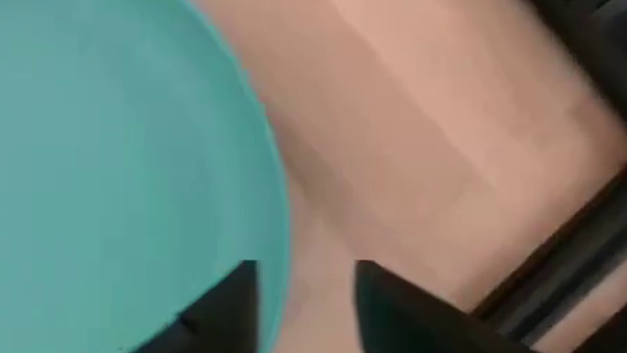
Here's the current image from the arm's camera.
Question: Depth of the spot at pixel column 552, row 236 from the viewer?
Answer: ~22.6 cm

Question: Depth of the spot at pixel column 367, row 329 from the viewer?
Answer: ~9.2 cm

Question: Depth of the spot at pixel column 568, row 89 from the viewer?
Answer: ~22.0 cm

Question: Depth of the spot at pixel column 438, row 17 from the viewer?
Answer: ~20.5 cm

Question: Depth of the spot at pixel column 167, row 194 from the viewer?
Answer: ~19.8 cm

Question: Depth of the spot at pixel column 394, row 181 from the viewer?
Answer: ~21.2 cm

